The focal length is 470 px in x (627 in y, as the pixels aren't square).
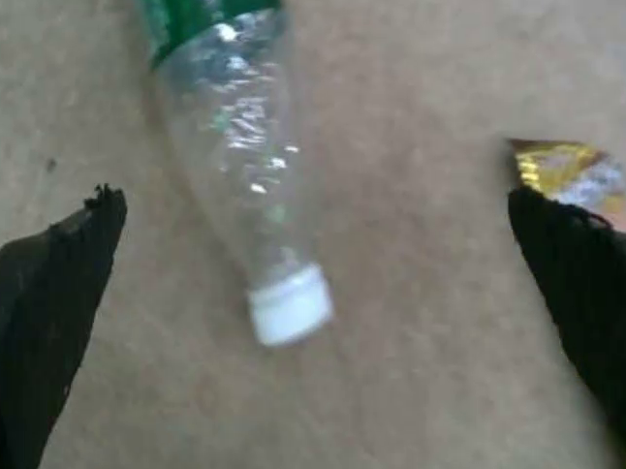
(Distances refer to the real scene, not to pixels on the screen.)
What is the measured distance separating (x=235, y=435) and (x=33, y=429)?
5.48 inches

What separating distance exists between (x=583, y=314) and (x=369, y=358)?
0.453 ft

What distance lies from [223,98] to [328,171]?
0.073 metres

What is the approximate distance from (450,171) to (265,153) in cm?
11.9

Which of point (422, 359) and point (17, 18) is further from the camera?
point (422, 359)

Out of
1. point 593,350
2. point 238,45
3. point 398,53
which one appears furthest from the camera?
point 398,53

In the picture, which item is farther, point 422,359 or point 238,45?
point 422,359

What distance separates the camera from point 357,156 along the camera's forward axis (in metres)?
0.245

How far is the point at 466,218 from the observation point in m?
0.264

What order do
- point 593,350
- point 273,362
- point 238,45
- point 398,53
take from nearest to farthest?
point 593,350 → point 238,45 → point 273,362 → point 398,53

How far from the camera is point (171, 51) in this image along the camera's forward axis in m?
0.174

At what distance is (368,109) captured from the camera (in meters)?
0.250

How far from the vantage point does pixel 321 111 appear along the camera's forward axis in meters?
0.240

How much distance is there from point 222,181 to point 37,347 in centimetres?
11.6

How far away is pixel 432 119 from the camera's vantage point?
26.3cm

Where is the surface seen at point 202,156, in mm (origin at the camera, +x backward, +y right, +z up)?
(-189, -45, 24)

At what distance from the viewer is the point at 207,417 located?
204mm

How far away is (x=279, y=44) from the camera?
187mm

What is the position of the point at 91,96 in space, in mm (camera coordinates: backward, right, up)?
(-200, -98, 46)

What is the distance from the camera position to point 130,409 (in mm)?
194

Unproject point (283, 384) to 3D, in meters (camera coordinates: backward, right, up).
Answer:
(-0.218, -0.014, -0.051)

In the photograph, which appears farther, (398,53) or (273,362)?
(398,53)

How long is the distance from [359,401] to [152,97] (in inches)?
5.71
